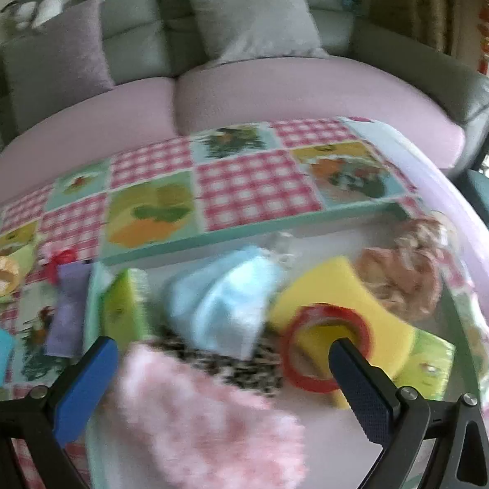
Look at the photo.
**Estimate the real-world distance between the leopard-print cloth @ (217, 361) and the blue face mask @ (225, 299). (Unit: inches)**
1.6 inches

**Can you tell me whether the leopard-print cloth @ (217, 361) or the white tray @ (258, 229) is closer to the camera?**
the leopard-print cloth

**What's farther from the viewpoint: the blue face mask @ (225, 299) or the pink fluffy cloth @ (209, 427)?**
the blue face mask

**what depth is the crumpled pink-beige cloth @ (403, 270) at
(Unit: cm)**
15.6 centimetres

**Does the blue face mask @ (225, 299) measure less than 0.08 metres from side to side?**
yes

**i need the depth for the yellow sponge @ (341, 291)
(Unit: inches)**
6.3 inches

